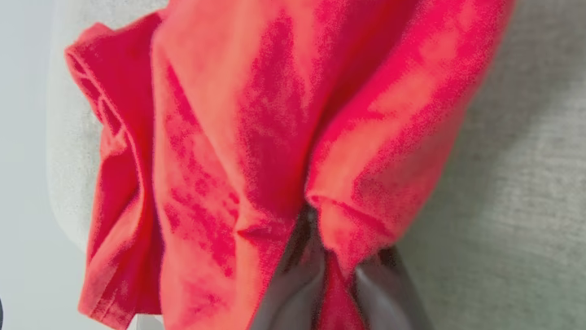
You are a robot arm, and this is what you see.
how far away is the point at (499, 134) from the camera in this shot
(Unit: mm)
99 millimeters

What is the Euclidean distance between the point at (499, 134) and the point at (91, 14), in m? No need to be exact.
0.39 meters

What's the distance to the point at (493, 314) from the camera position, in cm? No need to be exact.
10 centimeters

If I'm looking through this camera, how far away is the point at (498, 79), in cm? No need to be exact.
10 centimeters

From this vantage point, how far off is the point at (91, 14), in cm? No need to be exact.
39 centimeters

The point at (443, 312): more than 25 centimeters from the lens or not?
No

